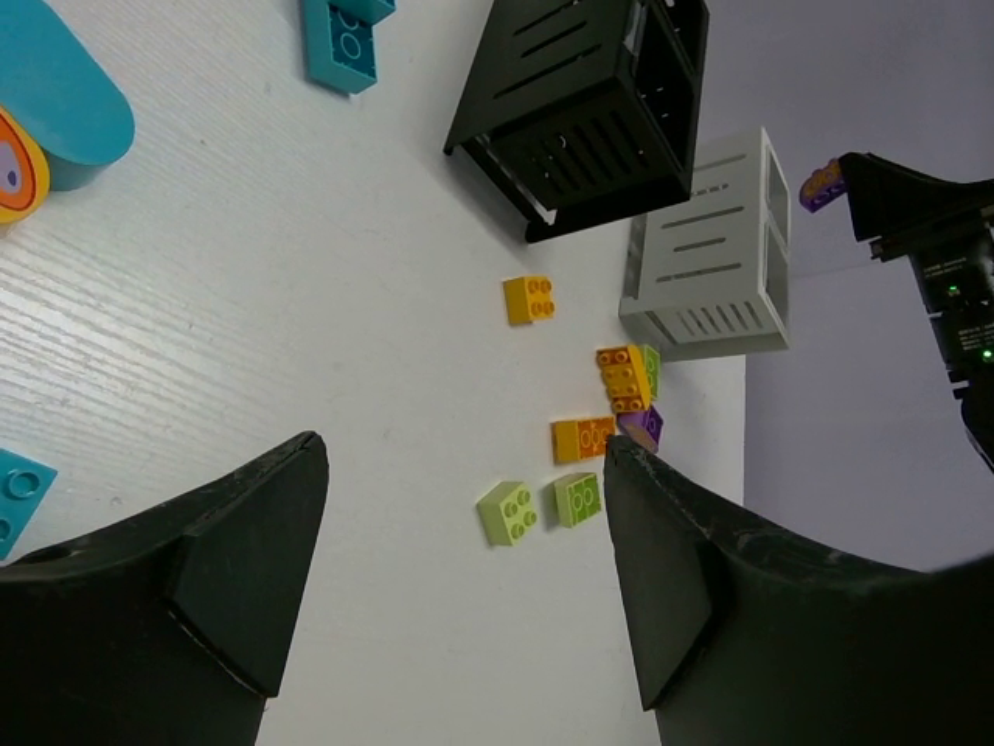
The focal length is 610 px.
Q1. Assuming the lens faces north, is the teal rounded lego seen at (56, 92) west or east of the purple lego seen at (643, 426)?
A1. West

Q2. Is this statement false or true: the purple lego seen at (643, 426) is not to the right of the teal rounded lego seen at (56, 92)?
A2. False

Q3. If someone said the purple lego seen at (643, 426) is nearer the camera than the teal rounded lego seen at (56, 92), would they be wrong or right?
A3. Wrong

